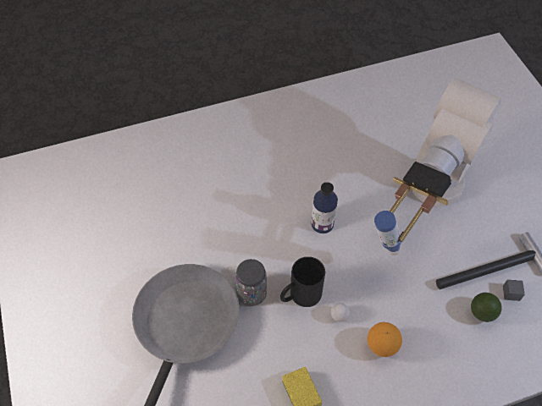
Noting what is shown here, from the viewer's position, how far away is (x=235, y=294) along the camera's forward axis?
4.752ft

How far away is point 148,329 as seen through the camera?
1446mm

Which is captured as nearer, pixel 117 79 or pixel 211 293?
pixel 211 293

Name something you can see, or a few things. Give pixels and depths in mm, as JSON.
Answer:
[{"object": "jar", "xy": [251, 282], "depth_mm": 1388}, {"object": "ball", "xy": [340, 312], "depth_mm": 1429}]

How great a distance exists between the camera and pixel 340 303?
1448 mm

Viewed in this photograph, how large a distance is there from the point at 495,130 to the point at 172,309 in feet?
3.311

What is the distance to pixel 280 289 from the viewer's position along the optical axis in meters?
1.505

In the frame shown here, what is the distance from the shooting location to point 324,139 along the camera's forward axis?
5.753ft

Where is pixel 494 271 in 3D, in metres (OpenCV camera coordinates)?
(0.534, 0.164, 1.517)

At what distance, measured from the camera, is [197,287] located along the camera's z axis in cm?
150.4

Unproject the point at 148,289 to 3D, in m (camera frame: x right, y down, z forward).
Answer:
(-0.282, 0.200, 1.469)

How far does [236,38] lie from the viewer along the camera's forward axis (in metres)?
2.851

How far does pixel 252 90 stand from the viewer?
8.780 ft

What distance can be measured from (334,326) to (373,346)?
11.2 cm

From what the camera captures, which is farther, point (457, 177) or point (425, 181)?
point (457, 177)

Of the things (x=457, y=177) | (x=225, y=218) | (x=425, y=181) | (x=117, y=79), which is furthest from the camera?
(x=117, y=79)

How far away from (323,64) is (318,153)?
1137 mm

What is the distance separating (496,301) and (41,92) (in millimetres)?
2044
